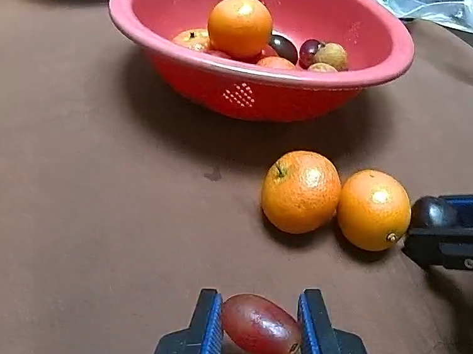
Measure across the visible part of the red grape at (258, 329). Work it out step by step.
Physical size ≈ 1.8 cm
Edges: (247, 353), (273, 301)
Size in pixels = √((273 - 247)² + (353 - 301)²) = 58 px
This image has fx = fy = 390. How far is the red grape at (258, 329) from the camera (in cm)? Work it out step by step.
Depth = focal length · physical size / size in pixels = 390 · 1.8 / 58 = 12.1 cm
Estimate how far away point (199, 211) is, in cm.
18.4
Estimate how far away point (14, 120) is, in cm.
20.2
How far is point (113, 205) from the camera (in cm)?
17.7
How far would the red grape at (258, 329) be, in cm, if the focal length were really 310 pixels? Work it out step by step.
Depth = focal length · physical size / size in pixels = 310 · 1.8 / 58 = 9.6 cm
